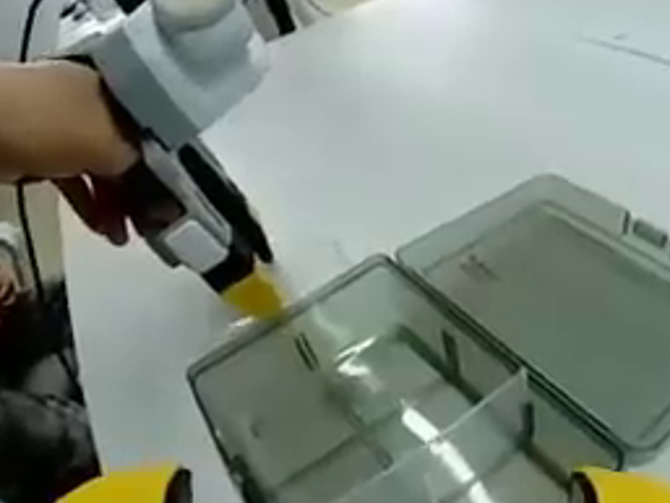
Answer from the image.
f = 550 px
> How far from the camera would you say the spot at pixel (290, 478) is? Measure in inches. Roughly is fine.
10 in
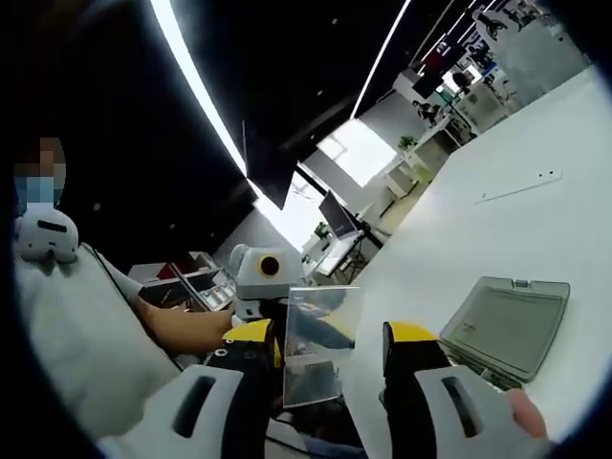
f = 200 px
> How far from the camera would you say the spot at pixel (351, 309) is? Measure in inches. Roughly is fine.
5 in
